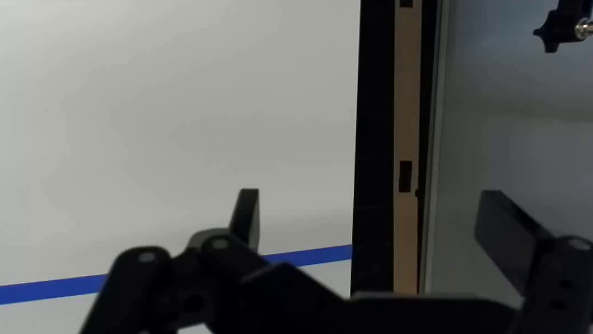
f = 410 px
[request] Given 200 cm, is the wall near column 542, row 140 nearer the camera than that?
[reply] yes
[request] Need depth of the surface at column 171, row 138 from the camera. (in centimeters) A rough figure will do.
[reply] 49 cm or so.
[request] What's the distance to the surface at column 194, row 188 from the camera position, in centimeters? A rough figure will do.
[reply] It's roughly 52 cm from the lens.
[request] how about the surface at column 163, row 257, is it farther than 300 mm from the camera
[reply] no
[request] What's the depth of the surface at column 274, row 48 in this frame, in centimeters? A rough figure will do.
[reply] The surface at column 274, row 48 sits about 50 cm away.
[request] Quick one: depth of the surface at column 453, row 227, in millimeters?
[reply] It's about 1336 mm away.
